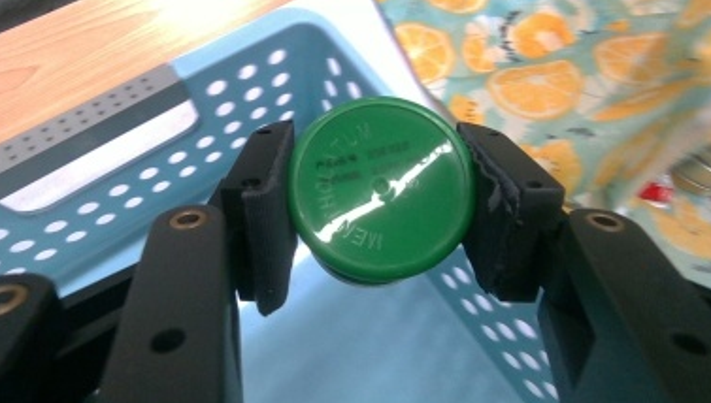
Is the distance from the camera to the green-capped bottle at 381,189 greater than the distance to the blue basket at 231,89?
Nope

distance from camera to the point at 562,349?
2.8 inches

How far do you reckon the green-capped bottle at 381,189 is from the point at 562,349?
1.7 inches

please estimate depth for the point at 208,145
7.8 inches

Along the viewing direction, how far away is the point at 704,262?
9.4 inches

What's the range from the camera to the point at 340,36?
6.6 inches

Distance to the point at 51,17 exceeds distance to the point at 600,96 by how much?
2.2 inches

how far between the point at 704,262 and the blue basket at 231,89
10.8 inches

